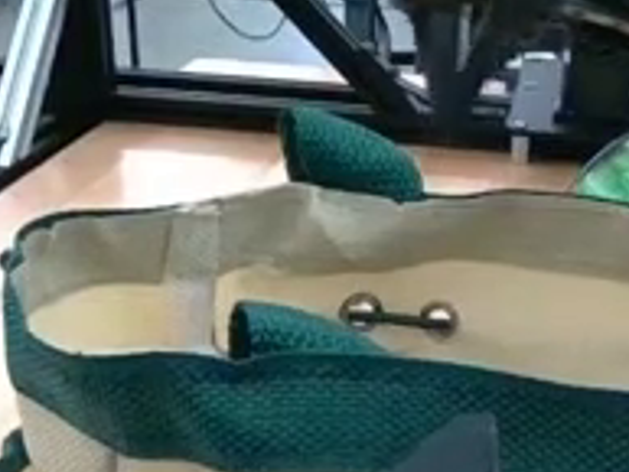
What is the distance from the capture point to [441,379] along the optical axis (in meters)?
0.164

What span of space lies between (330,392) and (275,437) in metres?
0.011

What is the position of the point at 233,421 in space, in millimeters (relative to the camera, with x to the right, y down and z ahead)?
(-12, 29, 171)

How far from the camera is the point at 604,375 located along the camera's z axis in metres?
0.236

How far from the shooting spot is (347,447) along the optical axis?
16.9 centimetres

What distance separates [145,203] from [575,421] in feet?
1.656

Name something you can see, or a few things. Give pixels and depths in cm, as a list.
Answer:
- bag (585, 411): 16.0 cm

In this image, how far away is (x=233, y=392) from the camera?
170mm

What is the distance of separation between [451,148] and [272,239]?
1.672ft

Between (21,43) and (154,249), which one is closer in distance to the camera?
(154,249)

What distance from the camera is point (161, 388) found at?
172 millimetres

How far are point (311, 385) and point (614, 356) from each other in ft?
0.316

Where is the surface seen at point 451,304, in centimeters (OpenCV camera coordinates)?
(3.2, 1.6, 24.4)

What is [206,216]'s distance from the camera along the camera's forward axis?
227 mm

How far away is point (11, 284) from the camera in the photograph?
0.196 metres

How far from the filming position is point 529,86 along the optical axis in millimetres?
756

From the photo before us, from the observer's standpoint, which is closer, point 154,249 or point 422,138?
point 154,249
